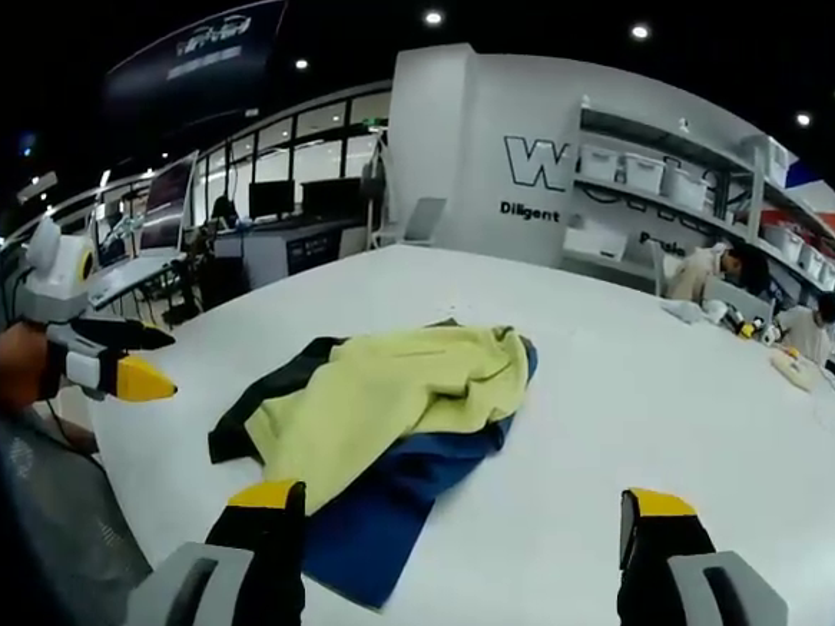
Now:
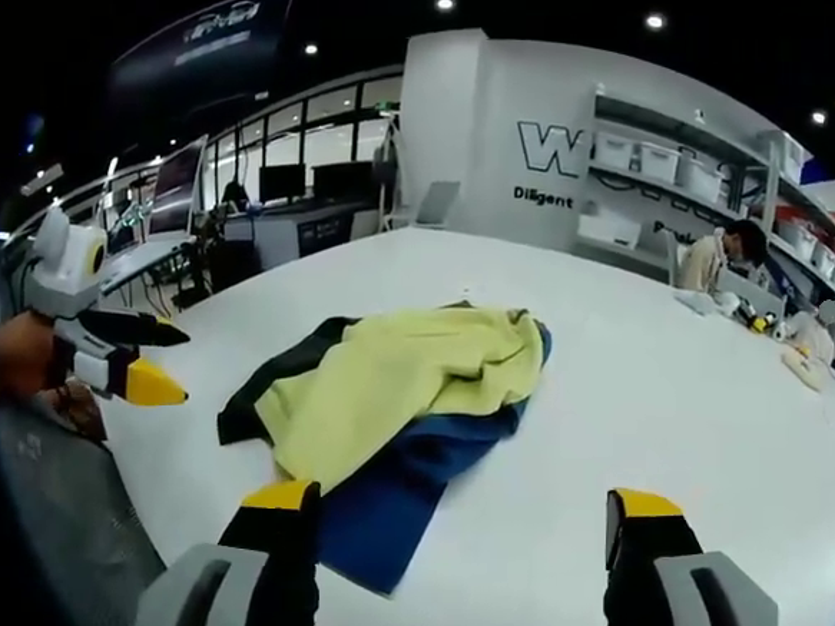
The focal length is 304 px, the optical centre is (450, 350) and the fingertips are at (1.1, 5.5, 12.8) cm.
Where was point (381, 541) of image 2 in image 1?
[369, 558]
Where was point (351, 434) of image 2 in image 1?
[339, 453]
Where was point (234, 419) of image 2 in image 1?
[224, 437]
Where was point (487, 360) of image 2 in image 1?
[473, 377]
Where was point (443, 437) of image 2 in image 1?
[429, 455]
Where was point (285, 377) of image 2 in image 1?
[274, 397]
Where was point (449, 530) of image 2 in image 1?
[437, 546]
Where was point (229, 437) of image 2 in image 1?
[220, 456]
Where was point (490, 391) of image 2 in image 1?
[475, 409]
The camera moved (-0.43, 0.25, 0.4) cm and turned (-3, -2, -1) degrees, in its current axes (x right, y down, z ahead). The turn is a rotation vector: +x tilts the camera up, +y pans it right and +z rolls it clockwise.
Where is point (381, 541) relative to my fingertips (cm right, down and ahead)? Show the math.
Match in image 1: (369, 558)
Lens distortion: too large to triangulate
Depth by eye ≈ 17.0 cm
Right of the camera ≈ -4.7 cm
Down from the camera ≈ 12.7 cm
Offset = (right, down, depth) - fingertips = (-4.7, 12.7, 17.0) - (1.1, 5.5, 12.8) = (-5.8, 7.2, 4.2) cm
Would closing now pinch that exact spot? no
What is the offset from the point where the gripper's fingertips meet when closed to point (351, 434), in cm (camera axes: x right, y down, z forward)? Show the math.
Match in image 1: (339, 453)
Lens distortion: small
With the camera's turn undone = (339, 453) rotated by (3, 2, 1) degrees = (351, 433)
Parallax in y = 433 - 434 = -1 px, too small to triangulate
Depth by eye ≈ 20.7 cm
Right of the camera ≈ -7.2 cm
Down from the camera ≈ 6.1 cm
Offset = (right, down, depth) - fingertips = (-7.2, 6.1, 20.7) - (1.1, 5.5, 12.8) = (-8.3, 0.6, 7.9) cm
Would closing now pinch that exact spot? no
